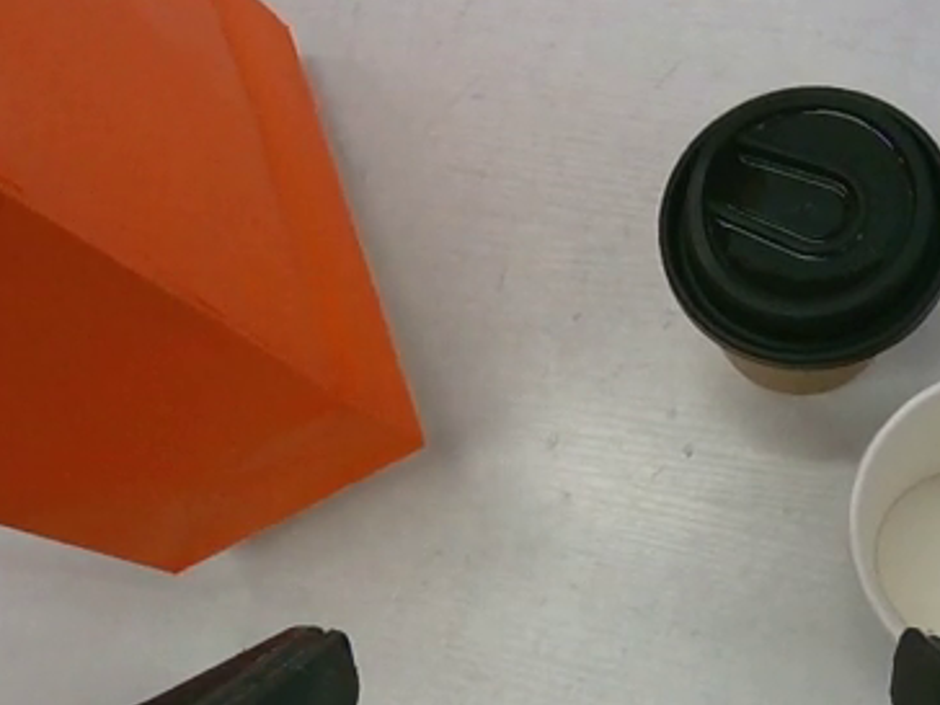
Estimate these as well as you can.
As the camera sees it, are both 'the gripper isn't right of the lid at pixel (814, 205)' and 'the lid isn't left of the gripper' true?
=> yes
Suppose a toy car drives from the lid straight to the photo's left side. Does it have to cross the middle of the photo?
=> yes
